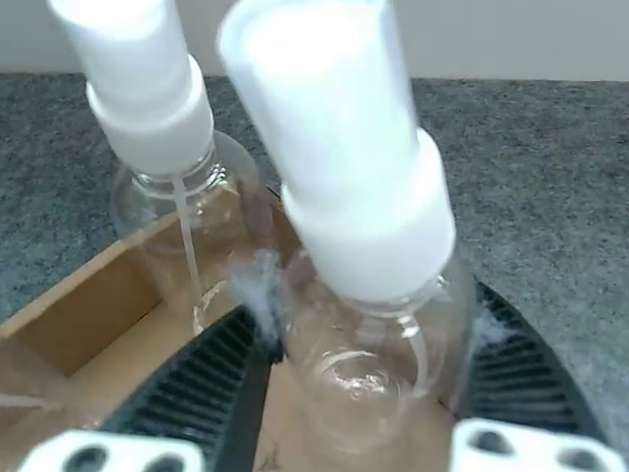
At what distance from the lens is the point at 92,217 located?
0.23m

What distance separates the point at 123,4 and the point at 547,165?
21.4 centimetres

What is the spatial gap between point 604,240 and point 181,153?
0.614 ft

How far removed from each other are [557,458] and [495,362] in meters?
0.03

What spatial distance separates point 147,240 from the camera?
12.5 cm

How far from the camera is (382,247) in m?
0.08

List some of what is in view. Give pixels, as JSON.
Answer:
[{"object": "upright clear bottle", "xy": [376, 338]}]

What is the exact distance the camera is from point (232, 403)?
9.4cm

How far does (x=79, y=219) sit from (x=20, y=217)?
0.03 metres

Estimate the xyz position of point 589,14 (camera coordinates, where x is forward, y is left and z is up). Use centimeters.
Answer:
(24.4, -13.7, 11.0)

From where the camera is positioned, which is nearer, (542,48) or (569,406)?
(569,406)

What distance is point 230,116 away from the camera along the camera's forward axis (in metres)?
0.26

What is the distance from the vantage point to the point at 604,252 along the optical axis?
20.9 cm

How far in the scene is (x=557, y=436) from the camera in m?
0.08

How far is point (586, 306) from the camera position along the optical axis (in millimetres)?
196

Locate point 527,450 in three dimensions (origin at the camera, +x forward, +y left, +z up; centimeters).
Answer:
(7.4, -3.2, -3.2)

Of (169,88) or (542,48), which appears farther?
(542,48)

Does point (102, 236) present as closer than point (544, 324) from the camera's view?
No
